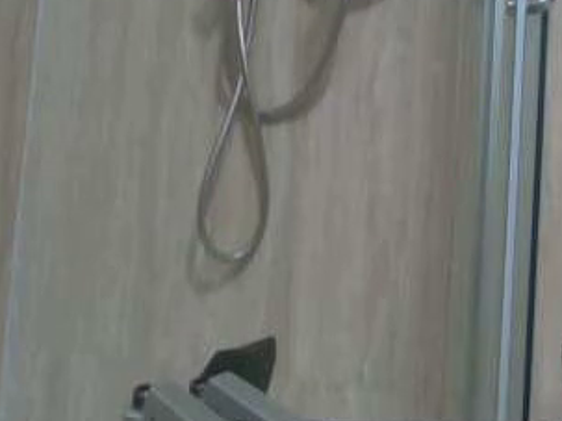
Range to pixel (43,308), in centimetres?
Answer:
113.6 centimetres
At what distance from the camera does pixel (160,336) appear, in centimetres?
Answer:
110.0 centimetres
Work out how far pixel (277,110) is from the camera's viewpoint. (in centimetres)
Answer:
108.5 centimetres
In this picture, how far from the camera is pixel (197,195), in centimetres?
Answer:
110.2 centimetres
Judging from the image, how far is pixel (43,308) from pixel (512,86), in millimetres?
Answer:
861 millimetres
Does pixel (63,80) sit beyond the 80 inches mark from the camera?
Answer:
No
